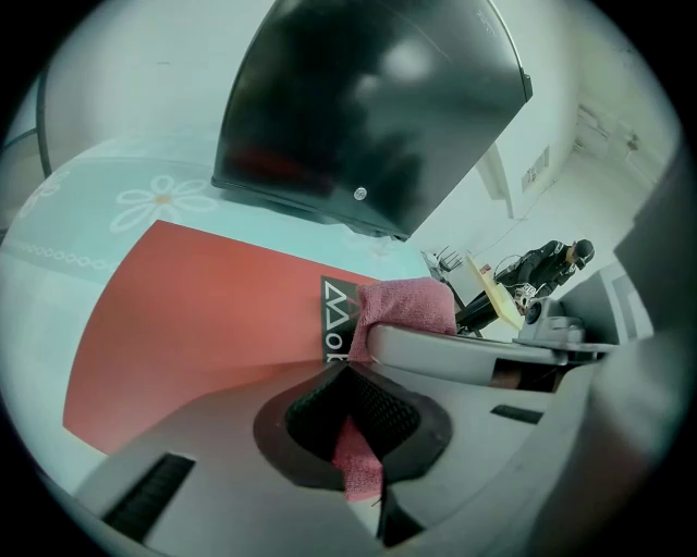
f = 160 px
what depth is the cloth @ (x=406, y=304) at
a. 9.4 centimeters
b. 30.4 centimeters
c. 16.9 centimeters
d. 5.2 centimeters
a.
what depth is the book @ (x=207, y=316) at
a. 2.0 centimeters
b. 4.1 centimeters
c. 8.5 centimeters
c.
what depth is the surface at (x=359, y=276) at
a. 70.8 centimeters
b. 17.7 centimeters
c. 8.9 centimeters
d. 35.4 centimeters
b.
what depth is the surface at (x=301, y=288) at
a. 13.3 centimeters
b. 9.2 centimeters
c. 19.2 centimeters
a.
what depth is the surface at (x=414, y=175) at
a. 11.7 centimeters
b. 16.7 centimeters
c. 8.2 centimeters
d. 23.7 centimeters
d.
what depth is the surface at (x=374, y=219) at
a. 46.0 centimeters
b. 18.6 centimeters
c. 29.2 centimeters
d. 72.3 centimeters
c.
